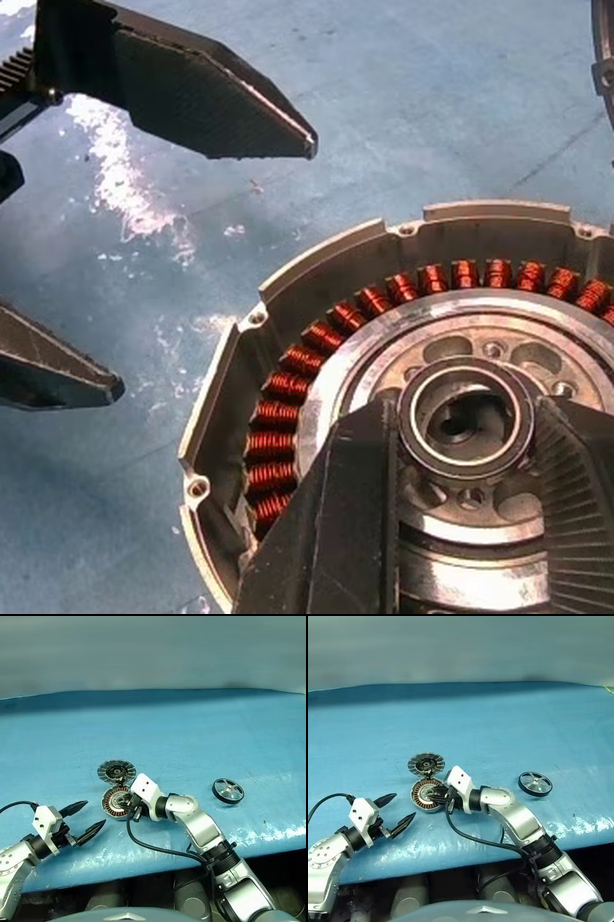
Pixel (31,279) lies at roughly 21 cm from the camera.
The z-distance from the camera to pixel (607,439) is 8 cm.
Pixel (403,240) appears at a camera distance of 13 cm.
